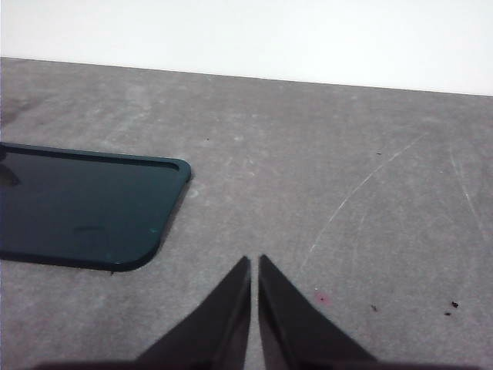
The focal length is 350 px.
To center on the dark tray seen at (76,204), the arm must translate left.
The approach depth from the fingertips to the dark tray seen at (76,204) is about nineteen centimetres.
